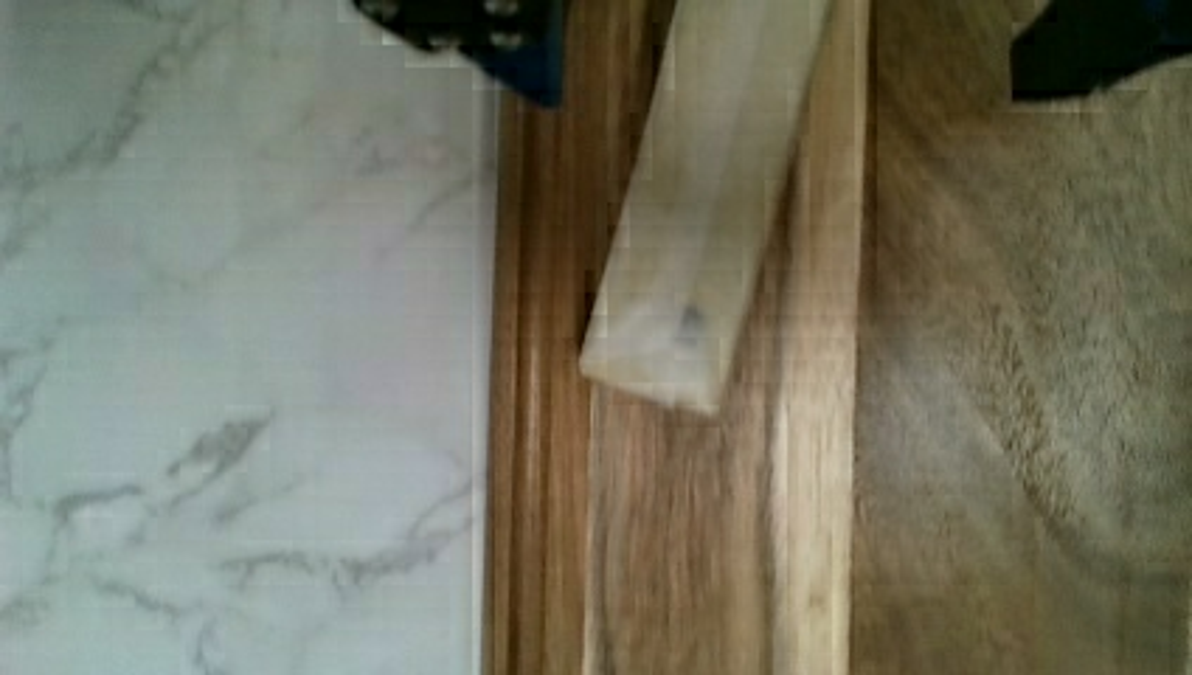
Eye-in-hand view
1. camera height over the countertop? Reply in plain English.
The camera is at 0.227 m.
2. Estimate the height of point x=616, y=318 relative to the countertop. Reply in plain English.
Its height is 0.025 m.
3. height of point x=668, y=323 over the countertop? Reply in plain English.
Its height is 0.025 m.
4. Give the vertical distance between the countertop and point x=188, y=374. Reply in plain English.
Its height is 0.000 m.
